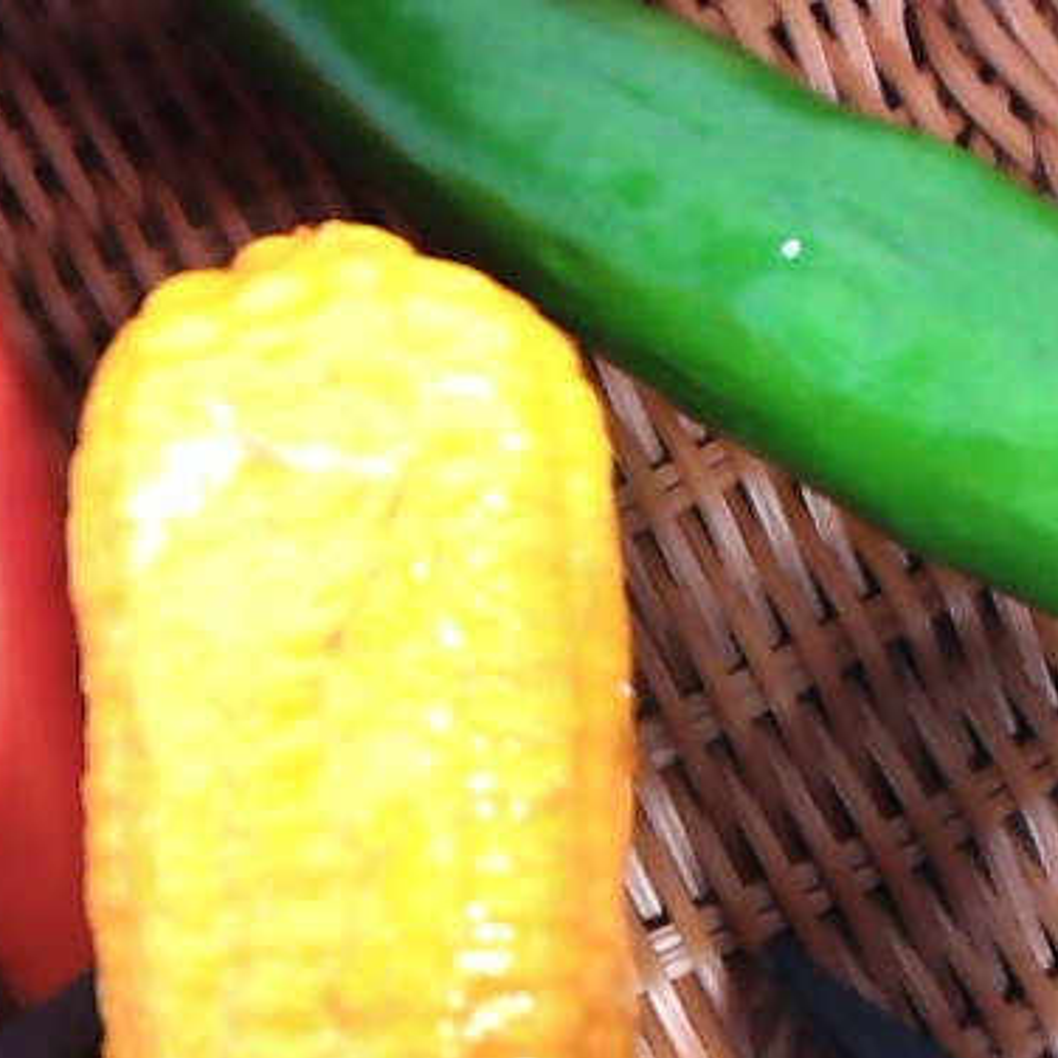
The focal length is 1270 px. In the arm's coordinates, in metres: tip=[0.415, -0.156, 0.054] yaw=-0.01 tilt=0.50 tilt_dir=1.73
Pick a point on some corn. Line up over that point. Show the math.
Corn: pixel (358, 817)
Going straight down, the gripper lands at: (462, 983)
Offset right in the picture ≈ -0.004 m
Offset up in the picture ≈ 0.015 m
Picture right, in the arm's axes = (cos(yaw), sin(yaw)) = (cos(-0.01), sin(-0.01)) = (1.000, -0.010)
Picture up, in the arm's axes = (-sin(yaw), cos(yaw)) = (0.010, 1.000)
Move = offset right × picture right + offset up × picture up = -0.004 × (1.000, -0.010) + 0.015 × (0.010, 1.000) = (-0.004, 0.015) m
New position = tip + move = (0.415, -0.156) + (-0.004, 0.015) = (0.411, -0.141) m
Distance to move = √((-0.004)² + 0.015²) = 0.016 m
Lined up to begin with (within 0.02 m)? 0.016 < 0.02, so yes
